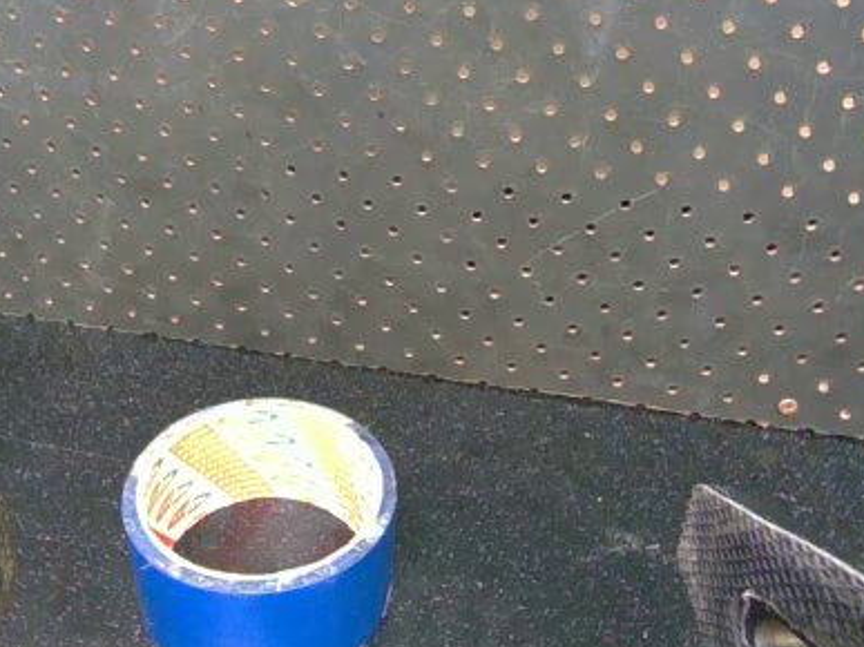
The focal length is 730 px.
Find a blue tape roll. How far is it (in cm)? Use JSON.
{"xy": [293, 619], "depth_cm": 22.1}
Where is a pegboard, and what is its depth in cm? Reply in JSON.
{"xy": [621, 155], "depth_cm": 31.4}
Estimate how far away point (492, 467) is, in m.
0.33
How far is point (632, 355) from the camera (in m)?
0.35
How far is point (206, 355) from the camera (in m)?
0.39
